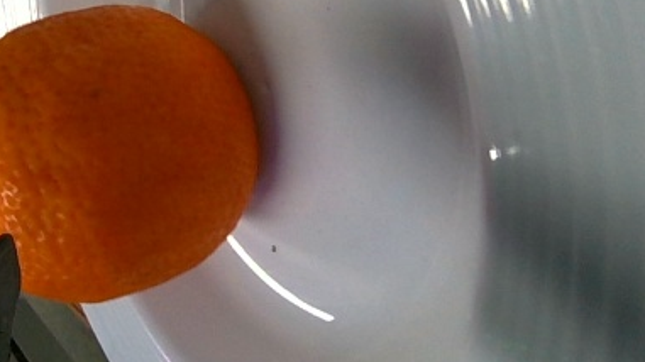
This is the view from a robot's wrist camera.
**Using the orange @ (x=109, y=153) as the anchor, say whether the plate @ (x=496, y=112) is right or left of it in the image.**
right

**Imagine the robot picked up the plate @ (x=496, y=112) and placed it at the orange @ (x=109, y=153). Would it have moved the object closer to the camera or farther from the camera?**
farther

